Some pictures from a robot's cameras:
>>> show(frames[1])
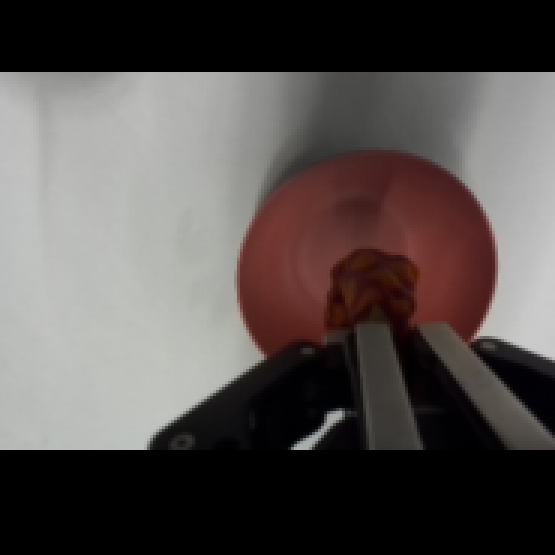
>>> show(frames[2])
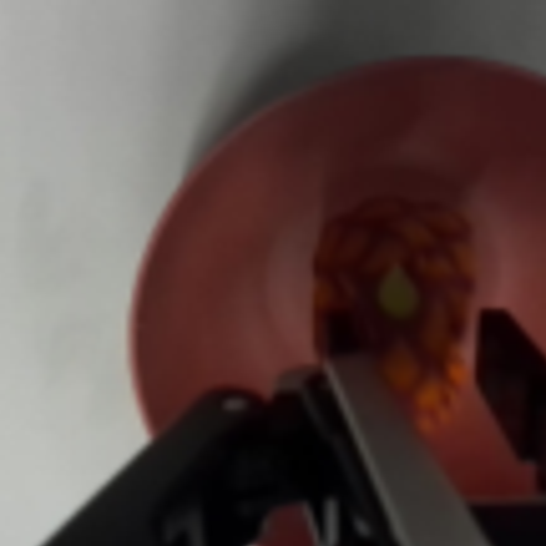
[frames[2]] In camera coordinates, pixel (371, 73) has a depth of 16 centimetres.
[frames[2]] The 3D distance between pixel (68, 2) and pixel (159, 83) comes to 4 centimetres.
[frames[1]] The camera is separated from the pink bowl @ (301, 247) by 29 centimetres.
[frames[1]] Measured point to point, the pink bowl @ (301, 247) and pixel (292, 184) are 8 centimetres apart.
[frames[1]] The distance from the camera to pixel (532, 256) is 29 centimetres.
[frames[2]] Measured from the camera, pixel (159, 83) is 22 centimetres away.
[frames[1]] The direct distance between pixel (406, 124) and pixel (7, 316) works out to 36 centimetres.
